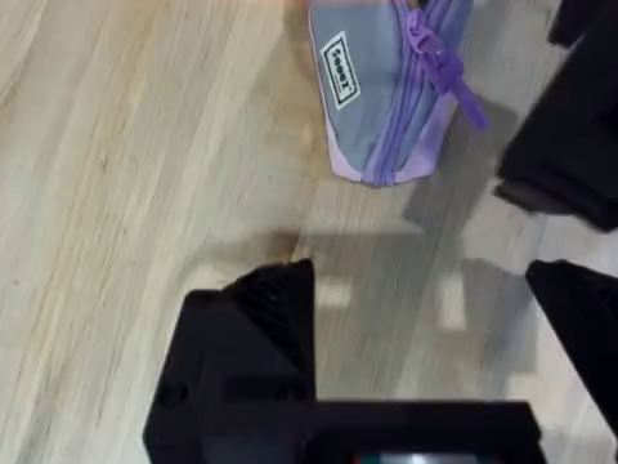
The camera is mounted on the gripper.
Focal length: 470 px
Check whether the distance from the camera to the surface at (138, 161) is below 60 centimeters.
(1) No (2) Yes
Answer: 2
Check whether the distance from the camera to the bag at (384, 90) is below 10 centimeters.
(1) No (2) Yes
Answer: 1
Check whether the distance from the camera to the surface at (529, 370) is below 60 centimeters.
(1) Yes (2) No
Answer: 1
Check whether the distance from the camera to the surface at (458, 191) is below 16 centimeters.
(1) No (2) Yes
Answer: 1
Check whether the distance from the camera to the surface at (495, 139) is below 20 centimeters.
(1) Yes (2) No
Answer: 2
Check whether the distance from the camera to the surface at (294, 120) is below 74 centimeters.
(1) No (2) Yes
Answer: 2
